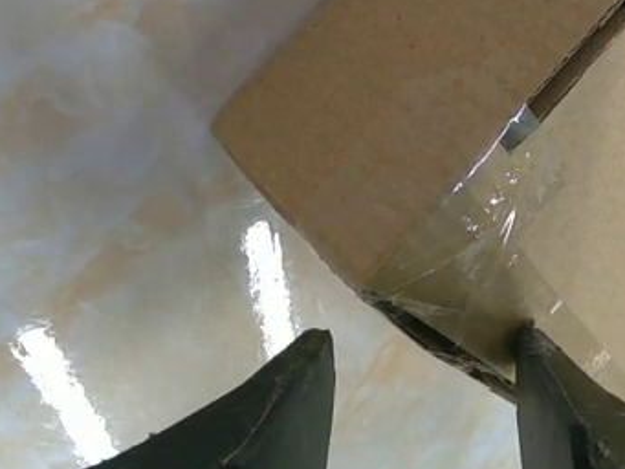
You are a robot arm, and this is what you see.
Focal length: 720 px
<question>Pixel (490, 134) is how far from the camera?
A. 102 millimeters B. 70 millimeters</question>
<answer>A.</answer>
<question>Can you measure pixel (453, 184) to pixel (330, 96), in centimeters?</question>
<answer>2.8 centimeters</answer>
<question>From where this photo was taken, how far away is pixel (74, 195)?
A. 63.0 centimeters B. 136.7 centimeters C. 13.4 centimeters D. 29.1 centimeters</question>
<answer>C.</answer>
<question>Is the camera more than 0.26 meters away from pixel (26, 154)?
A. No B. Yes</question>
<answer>A.</answer>
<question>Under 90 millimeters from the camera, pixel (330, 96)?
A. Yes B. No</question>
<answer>B.</answer>
